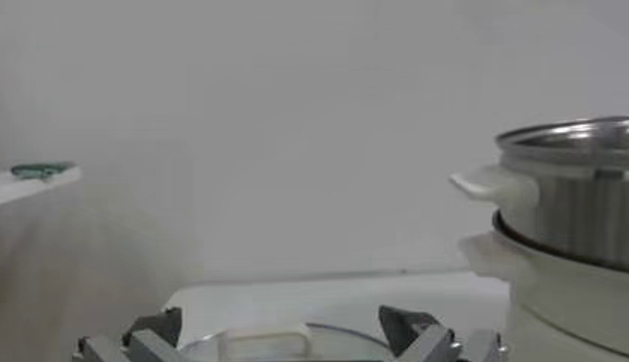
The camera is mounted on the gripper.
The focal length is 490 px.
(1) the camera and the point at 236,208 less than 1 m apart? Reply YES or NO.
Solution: YES
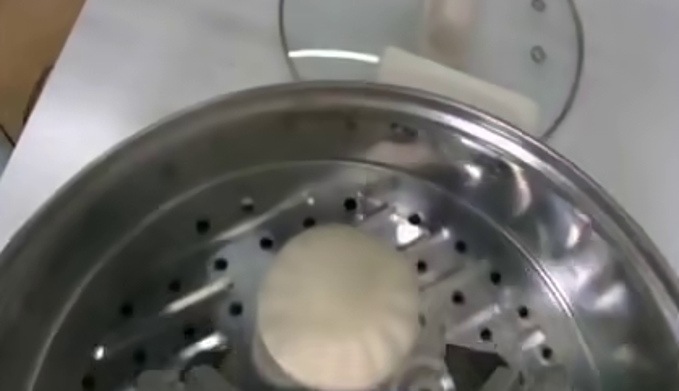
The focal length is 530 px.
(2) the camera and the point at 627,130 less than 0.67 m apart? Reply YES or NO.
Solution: YES
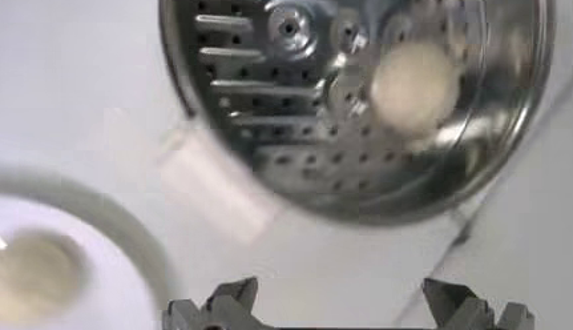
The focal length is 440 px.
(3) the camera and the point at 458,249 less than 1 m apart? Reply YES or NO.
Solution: YES
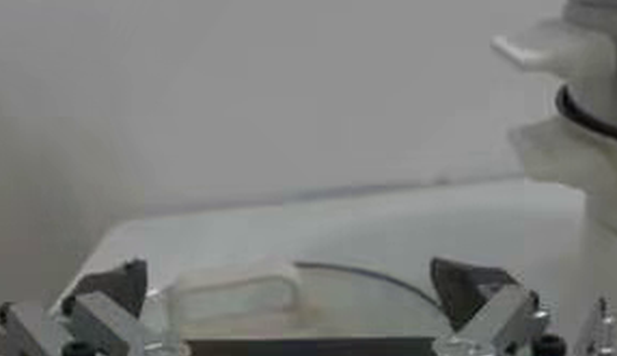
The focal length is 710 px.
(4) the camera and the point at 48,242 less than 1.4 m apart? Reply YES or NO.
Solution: YES
